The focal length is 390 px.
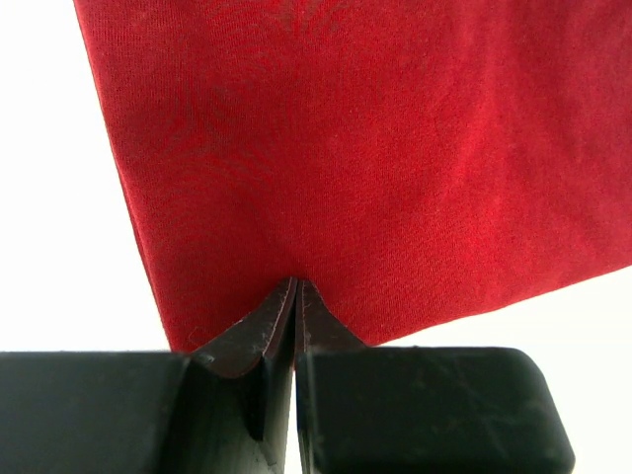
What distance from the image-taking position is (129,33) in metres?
0.107

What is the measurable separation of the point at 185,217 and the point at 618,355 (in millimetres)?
273

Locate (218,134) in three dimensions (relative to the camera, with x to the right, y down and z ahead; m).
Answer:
(-0.030, -0.034, 0.122)

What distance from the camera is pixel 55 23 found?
11.2 cm

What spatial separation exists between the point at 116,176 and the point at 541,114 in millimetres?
167

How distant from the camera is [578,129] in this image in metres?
0.166

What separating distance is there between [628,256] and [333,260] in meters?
0.152

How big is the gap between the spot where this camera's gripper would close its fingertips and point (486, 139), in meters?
0.095

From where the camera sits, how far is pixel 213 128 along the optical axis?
0.121 meters

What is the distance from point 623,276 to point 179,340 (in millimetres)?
246

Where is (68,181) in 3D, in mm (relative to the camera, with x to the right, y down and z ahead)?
(-78, -20, 122)

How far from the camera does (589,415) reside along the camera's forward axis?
24.4 centimetres

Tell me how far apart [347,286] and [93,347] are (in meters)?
0.094

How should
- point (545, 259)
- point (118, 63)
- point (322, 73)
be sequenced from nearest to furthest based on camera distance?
point (118, 63)
point (322, 73)
point (545, 259)

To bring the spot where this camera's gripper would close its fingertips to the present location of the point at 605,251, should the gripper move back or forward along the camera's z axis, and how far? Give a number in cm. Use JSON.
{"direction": "forward", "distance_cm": 3.1}

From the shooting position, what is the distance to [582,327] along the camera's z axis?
0.728 ft

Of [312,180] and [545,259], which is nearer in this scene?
[312,180]

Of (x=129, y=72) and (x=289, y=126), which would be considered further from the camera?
(x=289, y=126)

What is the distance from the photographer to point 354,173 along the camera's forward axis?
14.0cm

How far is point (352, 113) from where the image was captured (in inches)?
5.36

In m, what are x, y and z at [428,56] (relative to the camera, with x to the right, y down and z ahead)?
(0.042, -0.067, 0.137)

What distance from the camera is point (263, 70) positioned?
12.2 centimetres

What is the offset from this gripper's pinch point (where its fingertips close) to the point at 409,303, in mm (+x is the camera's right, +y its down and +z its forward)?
(44, 7, 4)

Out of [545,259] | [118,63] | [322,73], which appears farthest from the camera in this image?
[545,259]

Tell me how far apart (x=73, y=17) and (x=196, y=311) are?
0.098 metres

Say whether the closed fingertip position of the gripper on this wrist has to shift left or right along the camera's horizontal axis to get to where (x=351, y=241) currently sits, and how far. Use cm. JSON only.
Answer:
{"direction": "right", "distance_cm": 2.0}

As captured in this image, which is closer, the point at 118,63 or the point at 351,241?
the point at 118,63
